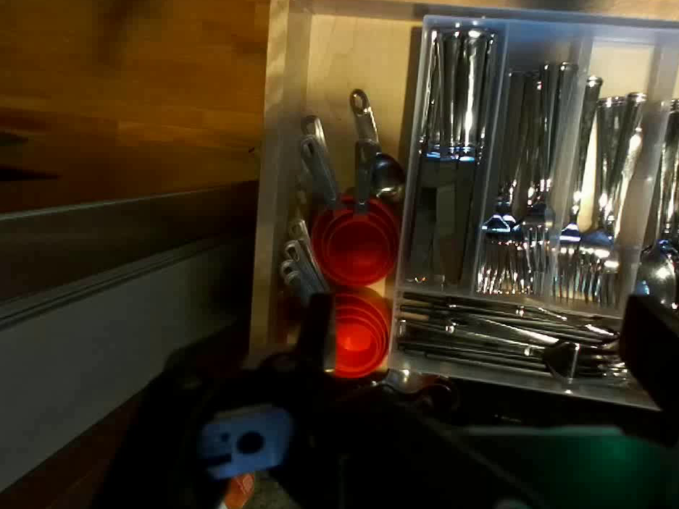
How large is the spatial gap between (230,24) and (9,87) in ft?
2.204

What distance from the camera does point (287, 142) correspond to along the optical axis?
510mm

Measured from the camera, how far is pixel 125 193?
0.493m

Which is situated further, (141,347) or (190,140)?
(190,140)

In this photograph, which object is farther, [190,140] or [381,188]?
[190,140]

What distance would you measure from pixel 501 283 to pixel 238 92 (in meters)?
1.024

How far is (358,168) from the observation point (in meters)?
0.497

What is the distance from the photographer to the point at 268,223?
0.511m

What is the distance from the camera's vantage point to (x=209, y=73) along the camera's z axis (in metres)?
1.352

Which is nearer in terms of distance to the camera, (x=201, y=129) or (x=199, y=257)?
(x=199, y=257)

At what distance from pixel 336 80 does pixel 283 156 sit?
0.101m

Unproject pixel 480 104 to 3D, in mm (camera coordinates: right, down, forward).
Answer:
(130, -139, 484)

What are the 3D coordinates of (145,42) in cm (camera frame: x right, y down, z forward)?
(-48.6, -53.5, 137.7)

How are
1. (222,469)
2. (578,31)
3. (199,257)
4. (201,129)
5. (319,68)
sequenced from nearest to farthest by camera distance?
1. (222,469)
2. (578,31)
3. (319,68)
4. (199,257)
5. (201,129)

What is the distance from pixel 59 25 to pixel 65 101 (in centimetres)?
18.7

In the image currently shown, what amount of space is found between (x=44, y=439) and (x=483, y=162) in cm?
43.0

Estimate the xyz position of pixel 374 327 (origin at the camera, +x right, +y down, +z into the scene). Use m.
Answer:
(0.031, 0.065, 0.470)

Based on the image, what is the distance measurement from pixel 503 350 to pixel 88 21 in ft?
4.520

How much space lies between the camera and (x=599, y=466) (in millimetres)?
85

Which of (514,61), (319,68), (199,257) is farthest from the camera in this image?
(199,257)

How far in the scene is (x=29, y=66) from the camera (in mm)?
1478

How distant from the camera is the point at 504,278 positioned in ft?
1.677

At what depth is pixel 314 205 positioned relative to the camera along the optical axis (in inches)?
21.46
